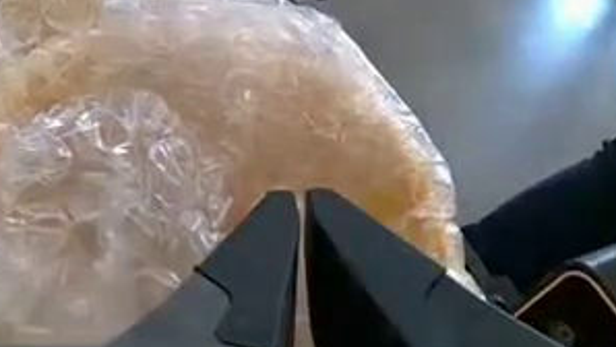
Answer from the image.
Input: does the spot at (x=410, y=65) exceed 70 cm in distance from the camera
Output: Yep
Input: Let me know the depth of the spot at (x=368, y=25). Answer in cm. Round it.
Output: 153 cm
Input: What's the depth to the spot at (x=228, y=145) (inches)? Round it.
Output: 5 in
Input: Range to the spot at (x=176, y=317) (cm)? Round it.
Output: 6 cm
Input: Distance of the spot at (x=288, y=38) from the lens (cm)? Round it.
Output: 13 cm
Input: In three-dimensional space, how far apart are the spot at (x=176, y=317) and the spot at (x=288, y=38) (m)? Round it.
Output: 0.07 m
